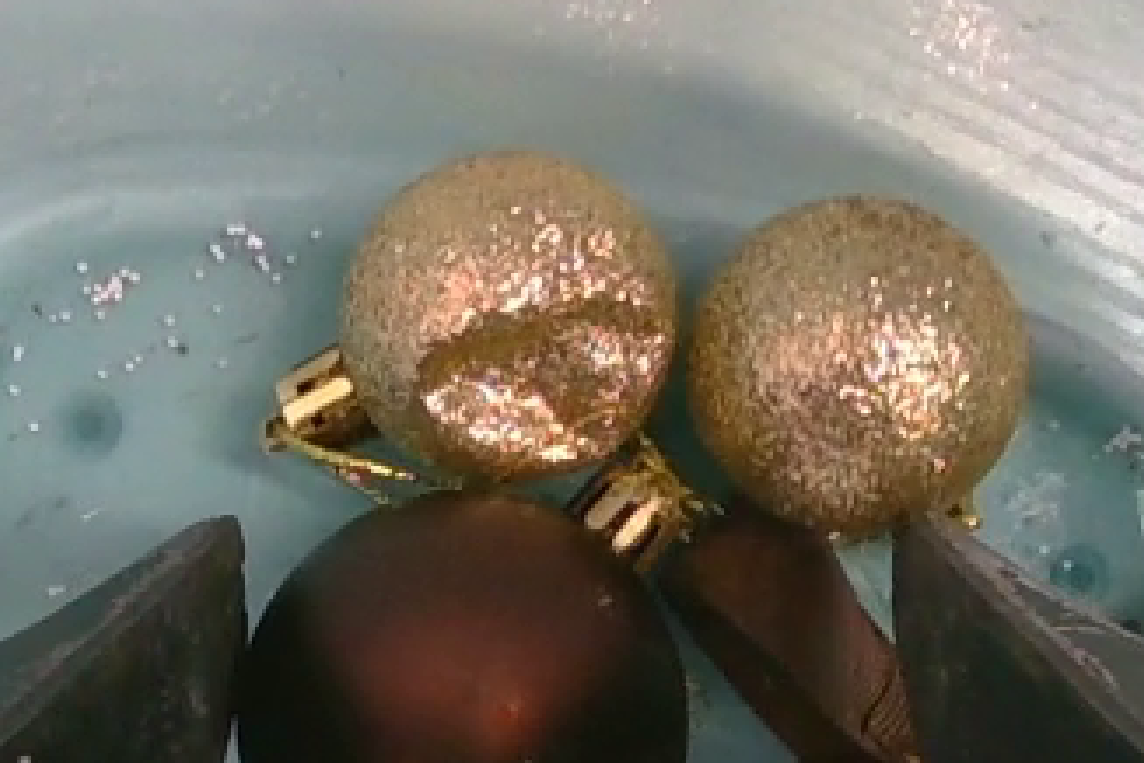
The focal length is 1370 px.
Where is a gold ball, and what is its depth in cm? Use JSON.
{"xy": [858, 341], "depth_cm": 14.5}
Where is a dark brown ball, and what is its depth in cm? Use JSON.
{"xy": [460, 705], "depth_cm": 13.1}
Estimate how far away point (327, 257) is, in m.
0.17
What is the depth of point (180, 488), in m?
0.17
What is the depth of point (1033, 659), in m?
0.10
